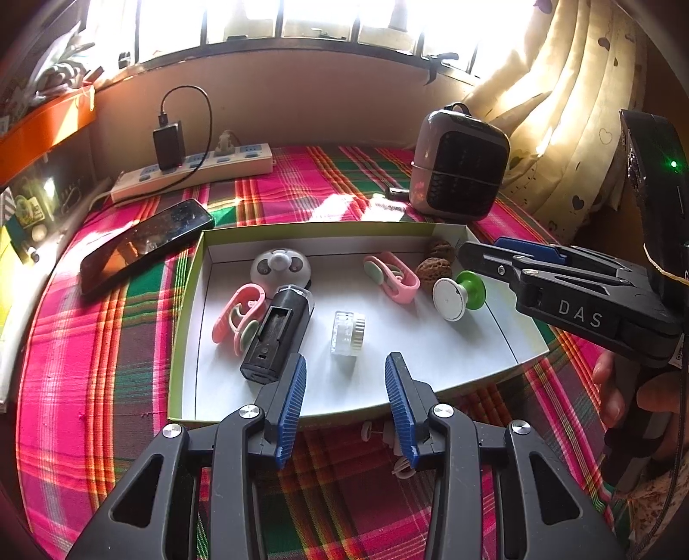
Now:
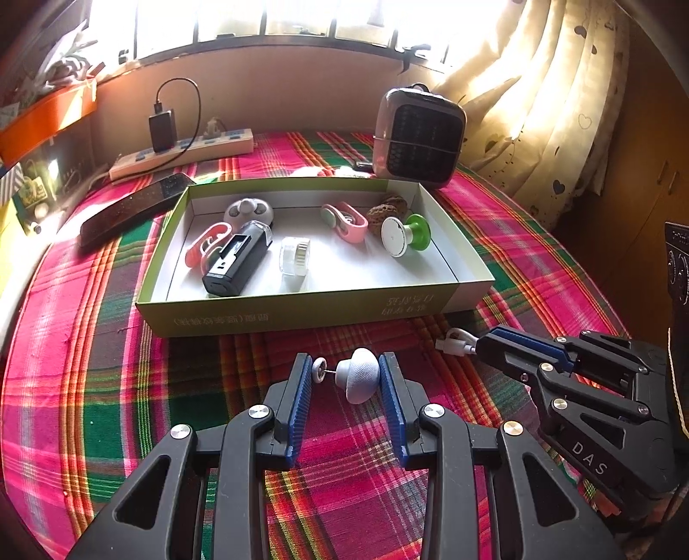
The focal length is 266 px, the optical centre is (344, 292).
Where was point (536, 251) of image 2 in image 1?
hidden
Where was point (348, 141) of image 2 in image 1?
[374, 159]
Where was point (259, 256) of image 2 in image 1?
[302, 330]
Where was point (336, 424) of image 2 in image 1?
[400, 514]
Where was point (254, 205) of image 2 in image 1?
[288, 260]
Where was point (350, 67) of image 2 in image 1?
[374, 76]
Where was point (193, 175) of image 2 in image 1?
[206, 202]
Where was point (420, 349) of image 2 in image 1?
hidden
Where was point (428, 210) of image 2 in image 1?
hidden
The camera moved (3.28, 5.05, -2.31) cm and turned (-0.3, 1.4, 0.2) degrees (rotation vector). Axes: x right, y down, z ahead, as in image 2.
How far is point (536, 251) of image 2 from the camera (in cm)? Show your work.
In image 1: hidden, so can't triangulate
Estimated depth: about 29.0 cm
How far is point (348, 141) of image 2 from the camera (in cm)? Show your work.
In image 1: (374, 159)
Lens distortion: too large to triangulate
Estimated depth: about 45.0 cm
